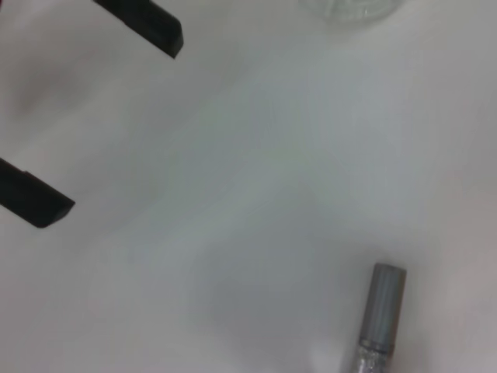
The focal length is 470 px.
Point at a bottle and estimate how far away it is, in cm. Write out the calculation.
Location: (380, 322)
Edges: (364, 317), (397, 324)
Span in pixels = √((397 − 364)² + (324 − 317)²) = 34 px
True span ≈ 1.3 cm
Depth = focal length × true span ÷ span in pixels = 470 × 1.3 ÷ 34 = 18.0 cm
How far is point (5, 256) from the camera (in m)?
0.21
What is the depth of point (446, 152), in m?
0.20
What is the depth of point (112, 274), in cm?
20.3
